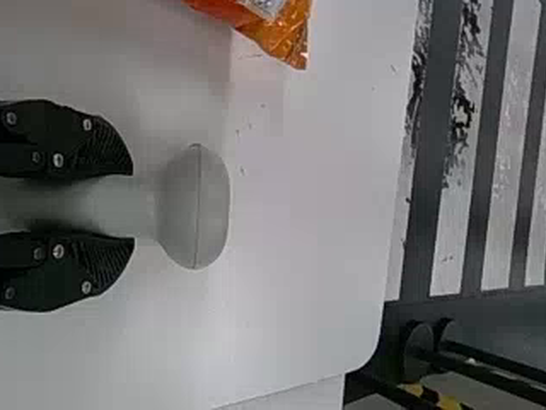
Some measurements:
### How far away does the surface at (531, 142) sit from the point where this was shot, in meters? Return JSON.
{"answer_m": 3.131}

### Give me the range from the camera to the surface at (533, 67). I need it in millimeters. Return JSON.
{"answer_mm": 3023}

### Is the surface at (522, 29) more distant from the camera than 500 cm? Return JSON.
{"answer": false}

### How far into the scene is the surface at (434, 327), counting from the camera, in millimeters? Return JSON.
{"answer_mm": 2209}

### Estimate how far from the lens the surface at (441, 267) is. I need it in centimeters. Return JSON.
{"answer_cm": 220.6}

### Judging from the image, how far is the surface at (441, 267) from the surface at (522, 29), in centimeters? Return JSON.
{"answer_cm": 195.3}

